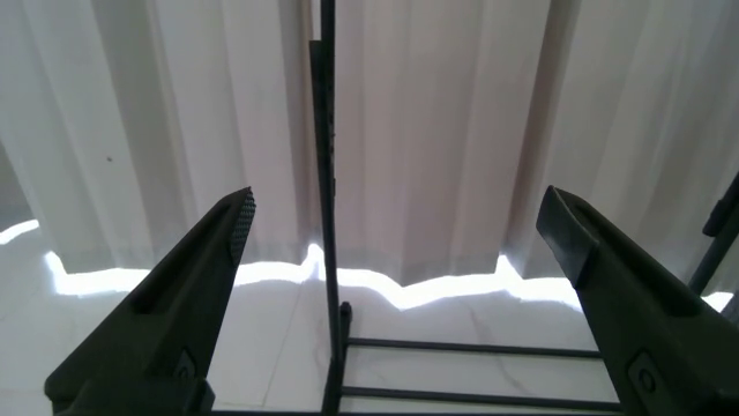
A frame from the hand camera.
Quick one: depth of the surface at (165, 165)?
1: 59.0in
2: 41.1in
2

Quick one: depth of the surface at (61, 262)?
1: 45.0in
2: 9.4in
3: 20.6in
1

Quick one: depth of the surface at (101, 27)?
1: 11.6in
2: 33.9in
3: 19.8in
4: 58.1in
2

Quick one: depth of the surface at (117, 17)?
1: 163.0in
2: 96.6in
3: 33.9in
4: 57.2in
3

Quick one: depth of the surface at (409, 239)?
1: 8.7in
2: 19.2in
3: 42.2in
3

